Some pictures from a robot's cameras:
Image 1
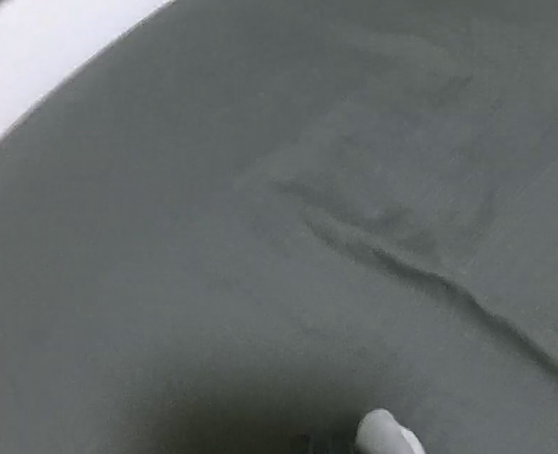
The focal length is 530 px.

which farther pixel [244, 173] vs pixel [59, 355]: Pixel [244, 173].
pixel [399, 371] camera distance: 6.9 inches.
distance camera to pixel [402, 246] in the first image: 8.4 inches.
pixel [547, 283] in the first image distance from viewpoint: 7.2 inches.
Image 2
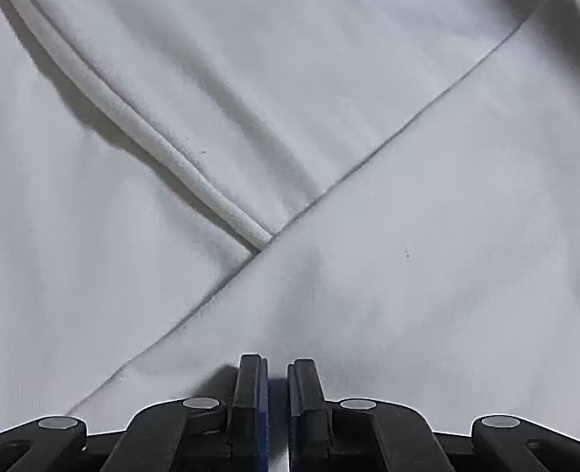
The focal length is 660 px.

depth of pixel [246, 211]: 7.2 inches.
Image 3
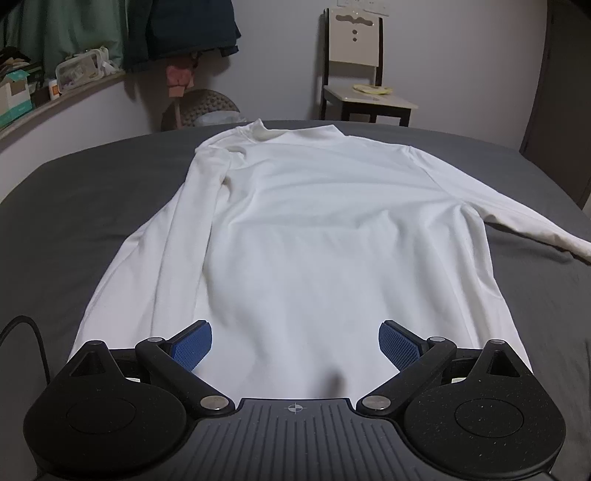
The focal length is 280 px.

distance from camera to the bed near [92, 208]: 11.8 inches.
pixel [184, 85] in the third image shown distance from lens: 41.1 inches.
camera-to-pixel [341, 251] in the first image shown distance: 8.6 inches.
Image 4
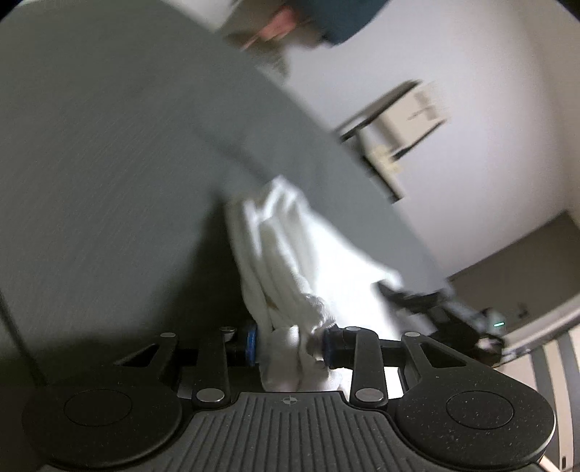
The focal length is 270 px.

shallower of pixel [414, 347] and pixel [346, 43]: Pixel [414, 347].
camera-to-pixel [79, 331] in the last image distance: 3.4 inches.
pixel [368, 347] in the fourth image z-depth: 3.4 inches.
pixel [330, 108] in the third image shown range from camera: 54.4 inches.
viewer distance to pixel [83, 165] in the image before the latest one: 16.0 inches.
